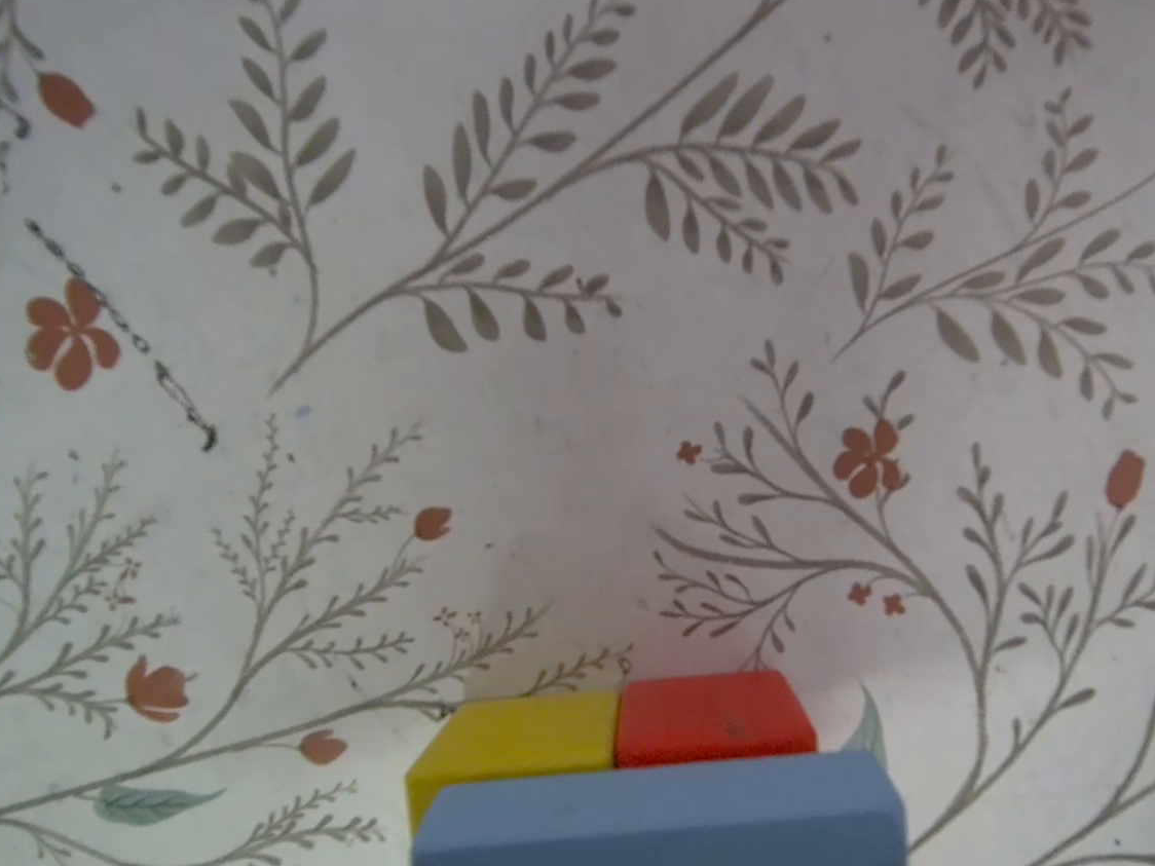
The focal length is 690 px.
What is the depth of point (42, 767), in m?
0.127
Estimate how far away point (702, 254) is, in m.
0.122
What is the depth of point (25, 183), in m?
0.118
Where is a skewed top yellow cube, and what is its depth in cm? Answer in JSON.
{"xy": [538, 736], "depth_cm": 10.8}
